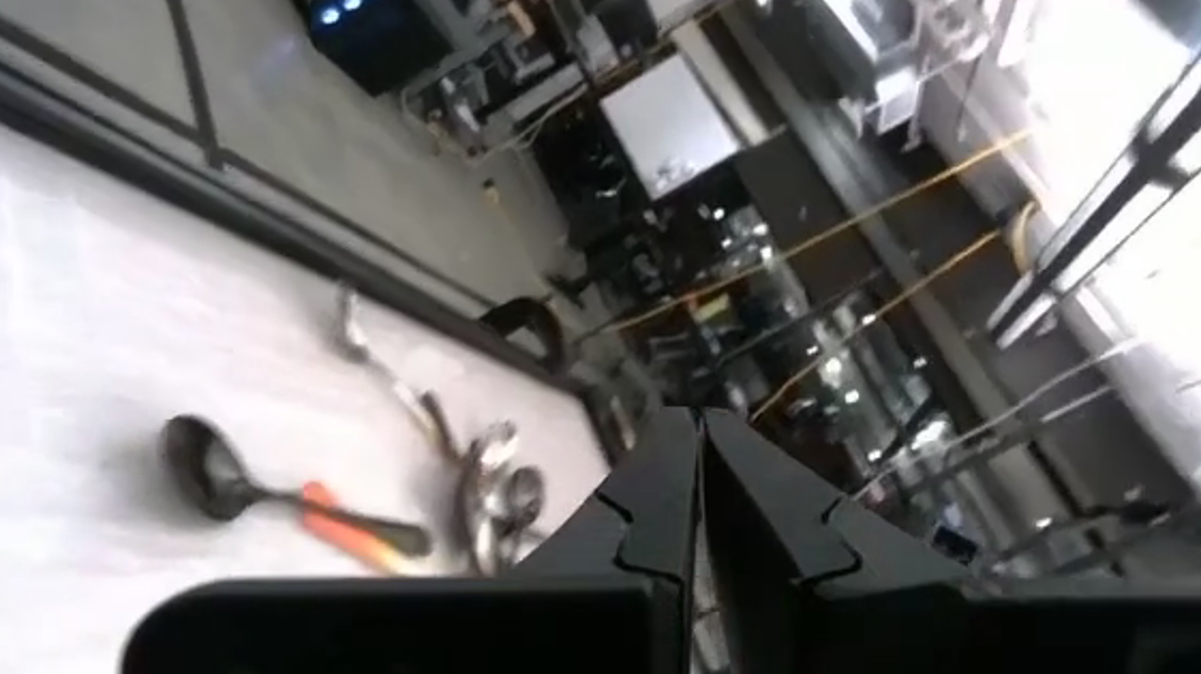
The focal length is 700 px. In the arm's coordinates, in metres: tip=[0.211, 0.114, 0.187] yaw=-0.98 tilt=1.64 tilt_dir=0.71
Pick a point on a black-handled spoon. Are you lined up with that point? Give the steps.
Black-handled spoon: pixel (213, 480)
Spot straight below the gripper: below the picture
Gap right in the picture ≈ -0.019 m
Gap up in the picture ≈ 0.132 m
Picture right, in the arm's axes = (cos(yaw), sin(yaw)) = (cos(-0.98), sin(-0.98)) = (0.557, -0.830)
Picture up, in the arm's axes = (-sin(yaw), cos(yaw)) = (0.830, 0.557)
Move = gap right × picture right + gap up × picture up = -0.019 × (0.557, -0.830) + 0.132 × (0.830, 0.557) = (0.099, 0.089) m
New position = tip + move = (0.211, 0.114) + (0.099, 0.089) = (0.310, 0.203) m
Distance to move = √(0.099² + 0.089²) = 0.133 m
Lined up (within 0.02 m)? 0.133 ≥ 0.02, so no
